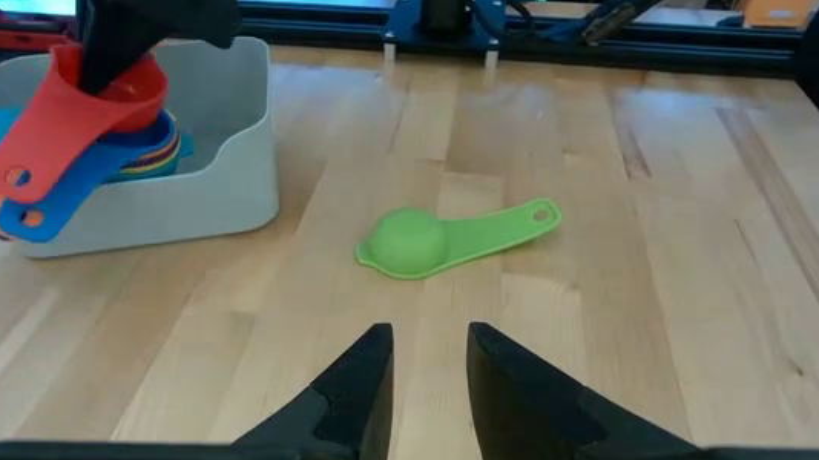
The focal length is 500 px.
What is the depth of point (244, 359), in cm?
27.7
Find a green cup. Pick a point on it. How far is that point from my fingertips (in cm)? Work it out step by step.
Where the fingertips would meet: pixel (428, 343), depth: about 11.0 cm
Green cup: pixel (416, 246), depth: about 31.2 cm
Ahead = object depth - fingertip depth = 31.2 - 11.0 = 20.2 cm
Right of the fingertips: about 1.1 cm
Down from the fingertips: about -2.6 cm
Distance = sqrt(ahead^2 + right^2 + down^2) = sqrt(20.2^2 + 1.1^2 + (-2.6)^2) = 20.4 cm
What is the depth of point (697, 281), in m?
0.31
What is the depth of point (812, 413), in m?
0.25
